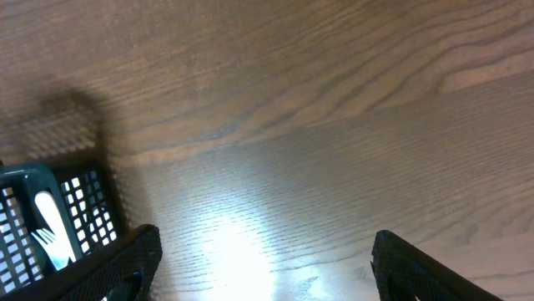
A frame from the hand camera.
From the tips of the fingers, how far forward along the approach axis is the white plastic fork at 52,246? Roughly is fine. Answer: 174 millimeters.
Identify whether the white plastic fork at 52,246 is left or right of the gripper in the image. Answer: Left.
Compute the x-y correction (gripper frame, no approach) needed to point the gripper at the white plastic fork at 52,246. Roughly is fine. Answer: Left 259 millimeters, down 171 millimeters.
